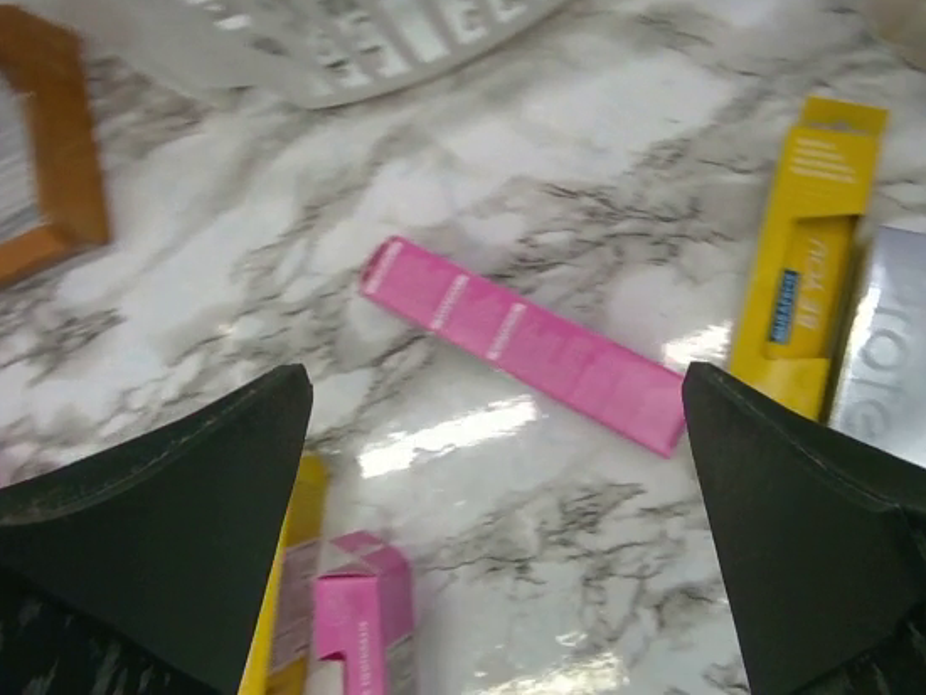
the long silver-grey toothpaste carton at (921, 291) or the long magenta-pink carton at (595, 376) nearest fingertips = the long magenta-pink carton
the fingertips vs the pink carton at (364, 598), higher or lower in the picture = higher
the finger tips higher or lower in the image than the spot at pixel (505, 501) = higher
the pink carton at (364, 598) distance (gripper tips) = 18.2cm
